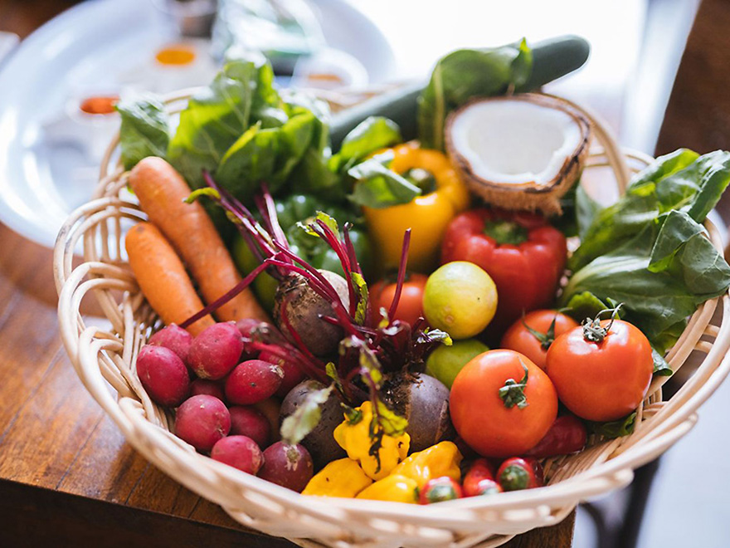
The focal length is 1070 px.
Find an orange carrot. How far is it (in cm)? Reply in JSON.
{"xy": [192, 237], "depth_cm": 74.5}
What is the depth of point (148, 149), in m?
0.771
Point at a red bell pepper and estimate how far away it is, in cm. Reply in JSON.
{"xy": [509, 257], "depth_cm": 72.6}
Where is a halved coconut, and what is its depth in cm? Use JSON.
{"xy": [518, 149], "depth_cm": 78.0}
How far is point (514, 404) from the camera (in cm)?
62.1
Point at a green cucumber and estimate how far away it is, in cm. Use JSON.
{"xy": [407, 97], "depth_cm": 81.7}
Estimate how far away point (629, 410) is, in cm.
63.6
